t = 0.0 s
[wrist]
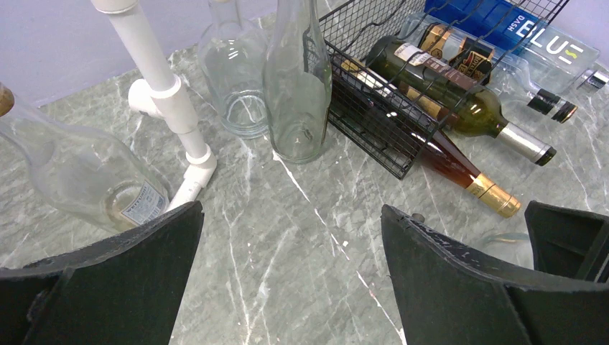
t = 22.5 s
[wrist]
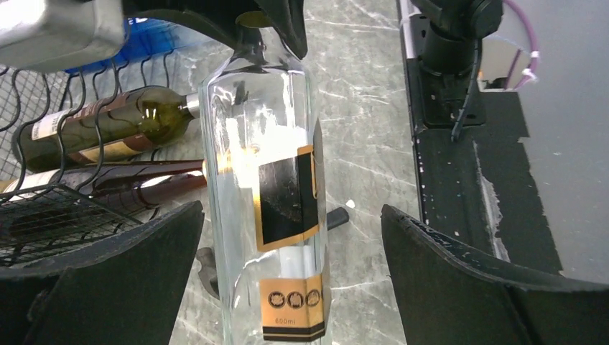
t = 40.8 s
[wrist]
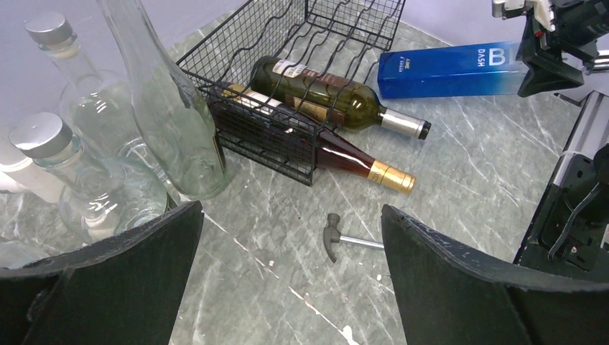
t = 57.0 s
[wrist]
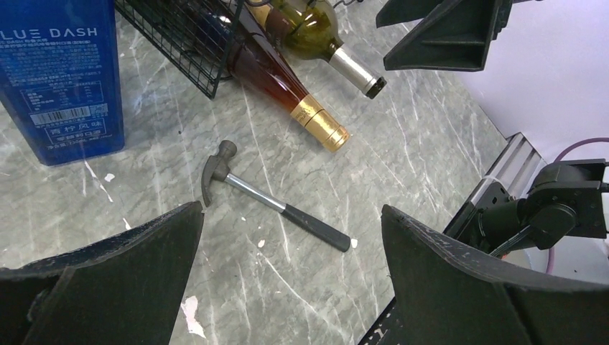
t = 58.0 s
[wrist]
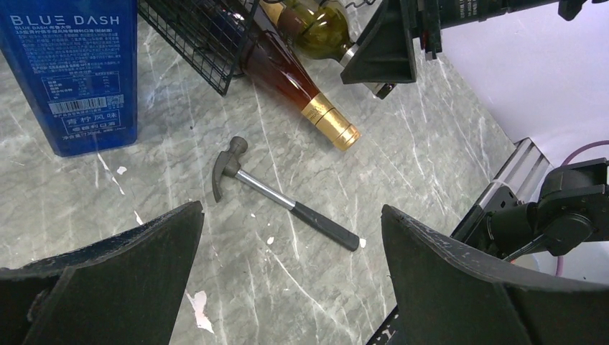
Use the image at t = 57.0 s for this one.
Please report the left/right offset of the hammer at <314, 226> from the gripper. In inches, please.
right by 0.7

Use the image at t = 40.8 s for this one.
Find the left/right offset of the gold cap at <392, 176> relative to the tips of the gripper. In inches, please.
right by 5.0

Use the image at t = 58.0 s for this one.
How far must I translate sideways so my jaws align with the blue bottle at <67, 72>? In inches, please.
left by 5.0

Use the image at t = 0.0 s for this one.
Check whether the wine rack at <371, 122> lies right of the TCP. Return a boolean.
True

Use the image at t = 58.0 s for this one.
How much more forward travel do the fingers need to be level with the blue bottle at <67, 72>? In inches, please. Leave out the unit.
2.7

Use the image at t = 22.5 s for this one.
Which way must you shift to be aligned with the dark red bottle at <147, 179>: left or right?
left

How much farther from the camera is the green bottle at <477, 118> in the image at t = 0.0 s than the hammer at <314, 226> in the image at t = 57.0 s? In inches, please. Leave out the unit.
4.5

